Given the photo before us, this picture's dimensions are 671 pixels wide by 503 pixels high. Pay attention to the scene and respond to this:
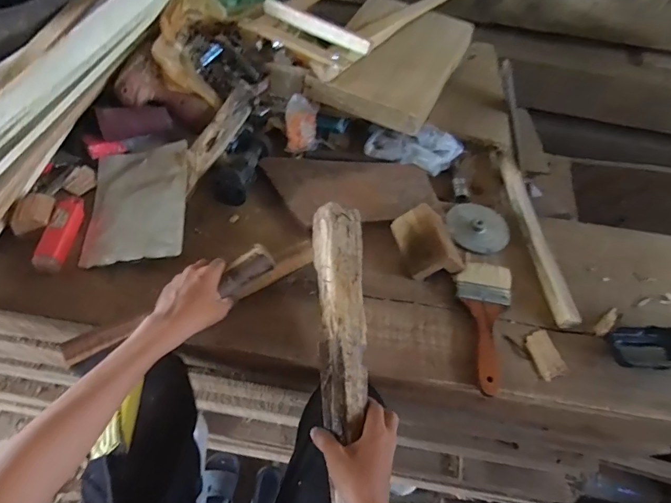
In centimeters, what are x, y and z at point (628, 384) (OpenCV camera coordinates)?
(35.3, 16.6, 53.8)

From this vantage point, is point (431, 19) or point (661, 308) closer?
point (661, 308)

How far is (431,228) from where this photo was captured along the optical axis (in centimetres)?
58.1

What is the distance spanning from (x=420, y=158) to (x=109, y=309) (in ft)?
1.70

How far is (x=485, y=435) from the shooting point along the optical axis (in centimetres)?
68.9

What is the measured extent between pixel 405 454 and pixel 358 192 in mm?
513

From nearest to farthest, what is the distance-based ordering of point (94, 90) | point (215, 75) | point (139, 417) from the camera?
point (139, 417) < point (94, 90) < point (215, 75)

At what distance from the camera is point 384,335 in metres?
0.53

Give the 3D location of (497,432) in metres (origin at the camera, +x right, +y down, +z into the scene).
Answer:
(0.258, 0.295, 0.675)

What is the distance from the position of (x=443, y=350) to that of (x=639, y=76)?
2.928 feet

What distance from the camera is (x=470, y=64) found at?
79.5cm

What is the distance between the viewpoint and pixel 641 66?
1.04 m

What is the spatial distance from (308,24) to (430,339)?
1.682ft

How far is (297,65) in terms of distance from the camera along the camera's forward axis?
0.70 meters

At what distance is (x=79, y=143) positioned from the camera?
0.61 m

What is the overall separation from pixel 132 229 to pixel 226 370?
0.24 metres

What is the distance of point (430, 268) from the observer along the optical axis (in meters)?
0.57

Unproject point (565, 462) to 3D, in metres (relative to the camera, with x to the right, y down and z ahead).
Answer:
(0.386, 0.362, 0.721)

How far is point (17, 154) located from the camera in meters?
0.50

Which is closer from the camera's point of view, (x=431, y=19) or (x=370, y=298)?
(x=370, y=298)

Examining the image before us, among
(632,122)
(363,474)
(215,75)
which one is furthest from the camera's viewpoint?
(632,122)

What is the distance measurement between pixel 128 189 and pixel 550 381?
618mm

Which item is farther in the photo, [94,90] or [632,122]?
[632,122]
